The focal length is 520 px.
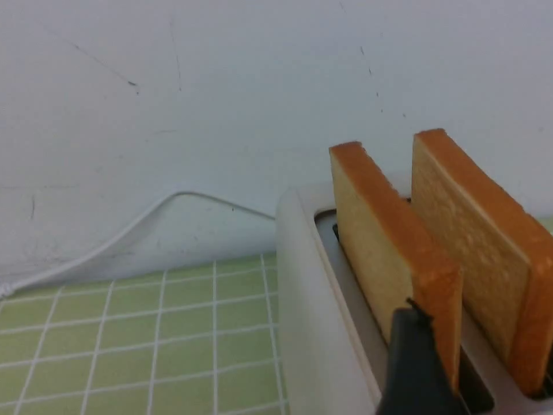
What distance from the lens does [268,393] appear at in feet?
1.246

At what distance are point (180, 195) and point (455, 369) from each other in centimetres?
34.7

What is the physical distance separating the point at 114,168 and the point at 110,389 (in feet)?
0.604

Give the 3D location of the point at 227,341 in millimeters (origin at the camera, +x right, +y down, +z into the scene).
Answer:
(-40, 110, 428)

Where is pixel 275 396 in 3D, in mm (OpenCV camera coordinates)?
(-1, 137, 377)

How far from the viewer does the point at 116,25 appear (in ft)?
1.362

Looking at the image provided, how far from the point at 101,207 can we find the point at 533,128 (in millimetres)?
424

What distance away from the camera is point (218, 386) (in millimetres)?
389

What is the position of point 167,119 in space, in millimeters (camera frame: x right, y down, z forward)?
(-92, -75, 453)

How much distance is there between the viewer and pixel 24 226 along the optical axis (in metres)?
0.478

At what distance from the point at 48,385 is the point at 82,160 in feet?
0.597

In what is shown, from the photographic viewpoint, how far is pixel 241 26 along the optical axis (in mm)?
429

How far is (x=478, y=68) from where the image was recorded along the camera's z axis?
470 millimetres

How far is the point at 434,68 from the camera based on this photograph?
18.31 inches

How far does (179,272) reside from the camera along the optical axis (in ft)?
1.680

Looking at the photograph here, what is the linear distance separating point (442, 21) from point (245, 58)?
174 millimetres

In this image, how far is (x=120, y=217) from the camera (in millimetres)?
488

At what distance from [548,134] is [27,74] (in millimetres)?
481
